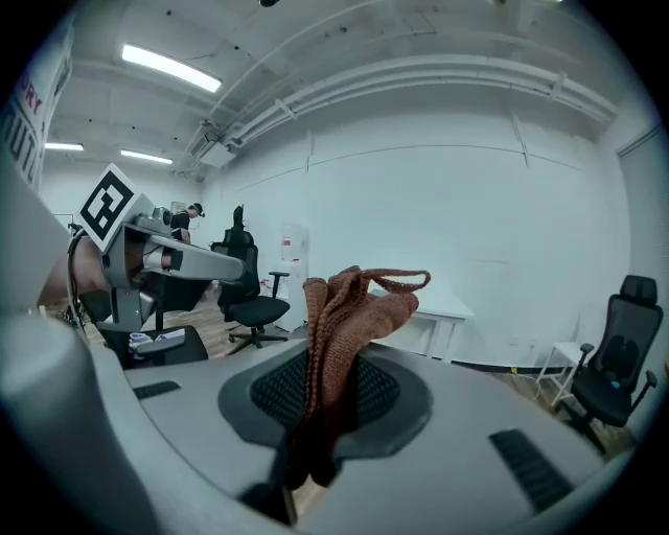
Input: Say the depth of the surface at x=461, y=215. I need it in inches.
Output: Somewhere near 46.6 in.
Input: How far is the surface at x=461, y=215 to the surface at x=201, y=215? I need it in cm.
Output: Best guess: 369.6 cm.
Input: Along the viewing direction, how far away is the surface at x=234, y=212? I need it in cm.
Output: It's roughly 230.5 cm from the lens.
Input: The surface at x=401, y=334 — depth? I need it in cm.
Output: Approximately 150.4 cm.
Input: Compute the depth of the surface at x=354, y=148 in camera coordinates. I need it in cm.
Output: It's 165.0 cm away.
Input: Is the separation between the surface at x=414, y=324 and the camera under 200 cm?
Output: Yes
